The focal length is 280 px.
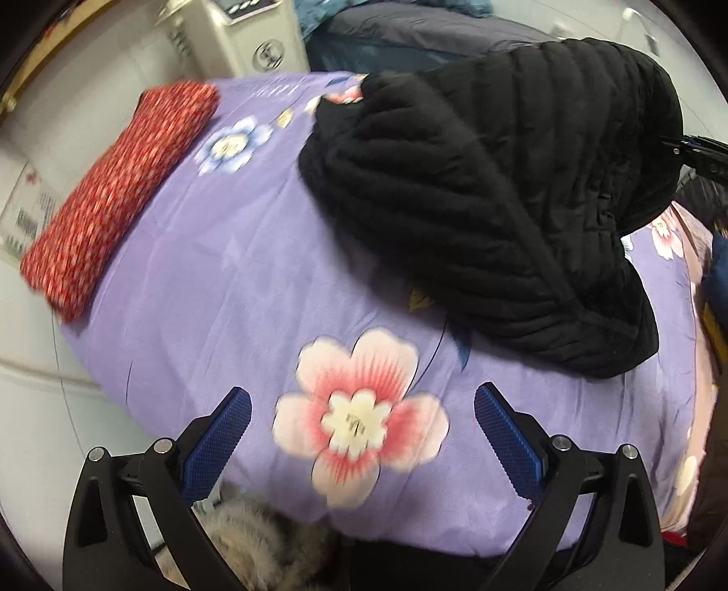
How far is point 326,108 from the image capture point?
0.318 metres

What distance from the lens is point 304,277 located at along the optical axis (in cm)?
27.7

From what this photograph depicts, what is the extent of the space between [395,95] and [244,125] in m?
0.377

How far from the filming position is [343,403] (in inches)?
9.26

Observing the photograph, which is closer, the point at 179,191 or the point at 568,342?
the point at 568,342

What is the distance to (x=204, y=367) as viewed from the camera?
25.1 cm

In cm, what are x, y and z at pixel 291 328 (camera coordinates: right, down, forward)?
(-6.8, 2.2, 26.0)

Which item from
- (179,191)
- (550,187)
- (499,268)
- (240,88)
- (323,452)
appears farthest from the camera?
(240,88)

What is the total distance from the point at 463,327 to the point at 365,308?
9.4 cm

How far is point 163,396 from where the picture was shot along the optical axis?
9.50 inches

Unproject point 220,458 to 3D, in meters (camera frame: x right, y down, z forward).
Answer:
(-0.050, 0.054, 0.078)

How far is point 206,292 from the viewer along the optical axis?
27.8 centimetres

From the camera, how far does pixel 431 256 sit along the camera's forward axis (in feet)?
0.602

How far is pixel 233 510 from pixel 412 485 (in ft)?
1.026

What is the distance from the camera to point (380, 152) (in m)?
0.154

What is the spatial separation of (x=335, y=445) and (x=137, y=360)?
0.857 ft

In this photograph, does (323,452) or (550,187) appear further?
(323,452)

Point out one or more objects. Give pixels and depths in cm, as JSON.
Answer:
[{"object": "black jacket", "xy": [501, 205], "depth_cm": 13.9}, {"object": "purple bed", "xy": [219, 291], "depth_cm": 27.7}]
